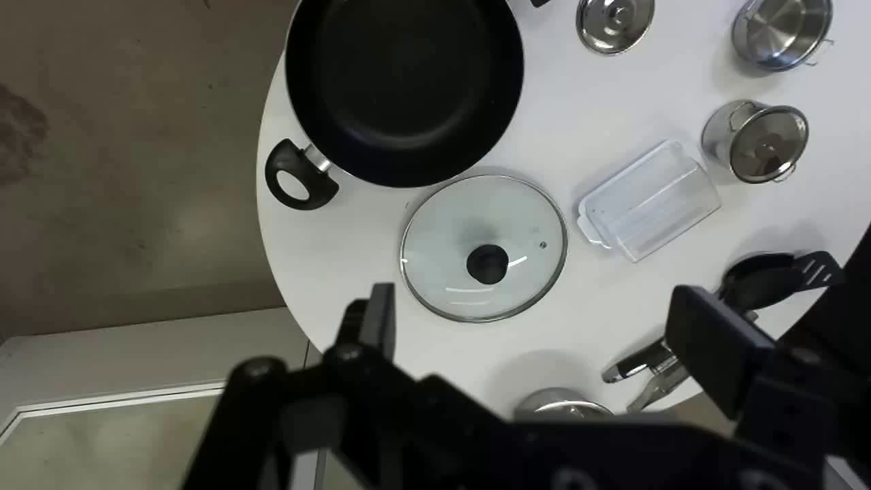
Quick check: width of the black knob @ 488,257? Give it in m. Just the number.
0.056
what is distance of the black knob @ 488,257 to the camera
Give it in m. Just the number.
0.693
